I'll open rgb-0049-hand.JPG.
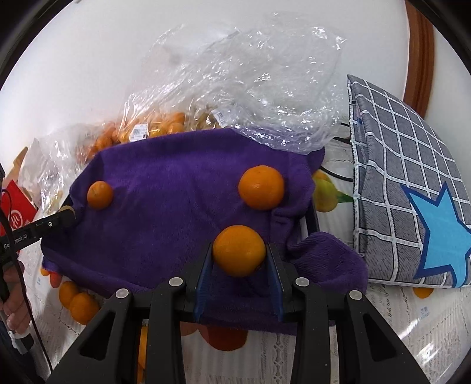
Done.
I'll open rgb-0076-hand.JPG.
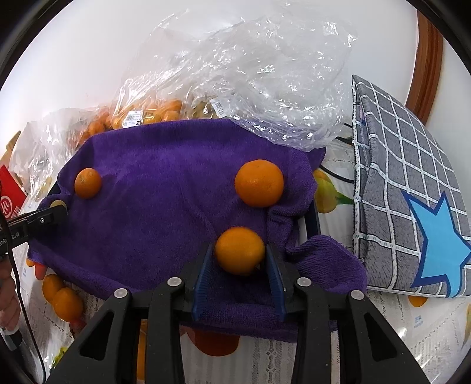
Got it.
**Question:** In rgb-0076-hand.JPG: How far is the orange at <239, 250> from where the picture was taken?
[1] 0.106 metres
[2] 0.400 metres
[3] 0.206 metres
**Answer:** [1]

